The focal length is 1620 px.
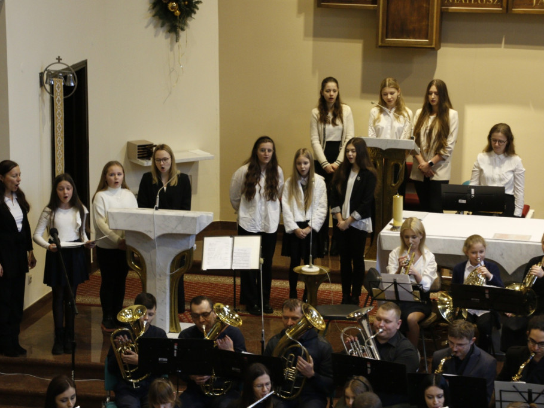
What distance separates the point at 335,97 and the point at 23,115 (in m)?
3.99

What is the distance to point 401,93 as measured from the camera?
17.9 metres

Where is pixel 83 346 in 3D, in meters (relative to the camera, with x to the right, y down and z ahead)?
(-1.54, 1.17, 13.21)

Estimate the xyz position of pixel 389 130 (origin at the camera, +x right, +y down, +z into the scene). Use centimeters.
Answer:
(120, -76, 1657)

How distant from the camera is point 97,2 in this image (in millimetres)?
16855

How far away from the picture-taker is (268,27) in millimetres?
18860

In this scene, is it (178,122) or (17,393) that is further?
(178,122)

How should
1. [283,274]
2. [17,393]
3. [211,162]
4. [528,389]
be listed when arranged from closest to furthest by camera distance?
[528,389]
[17,393]
[283,274]
[211,162]

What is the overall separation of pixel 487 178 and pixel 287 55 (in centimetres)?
434

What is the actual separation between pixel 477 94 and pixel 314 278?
5680 millimetres

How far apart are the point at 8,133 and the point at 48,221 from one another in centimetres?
98

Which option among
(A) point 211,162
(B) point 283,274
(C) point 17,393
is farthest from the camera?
(A) point 211,162

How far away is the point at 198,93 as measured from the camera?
62.2ft

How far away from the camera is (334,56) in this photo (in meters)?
18.6

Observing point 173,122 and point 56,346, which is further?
point 173,122

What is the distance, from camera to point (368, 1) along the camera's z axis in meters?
17.8

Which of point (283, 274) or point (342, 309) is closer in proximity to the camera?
point (342, 309)

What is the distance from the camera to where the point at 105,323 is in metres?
13.8

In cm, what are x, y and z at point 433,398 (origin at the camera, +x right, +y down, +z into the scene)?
(94, 113, 937)

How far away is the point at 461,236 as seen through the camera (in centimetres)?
1303

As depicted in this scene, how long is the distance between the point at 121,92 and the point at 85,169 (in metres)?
1.49

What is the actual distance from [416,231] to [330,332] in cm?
186

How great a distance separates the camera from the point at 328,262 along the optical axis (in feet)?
54.9
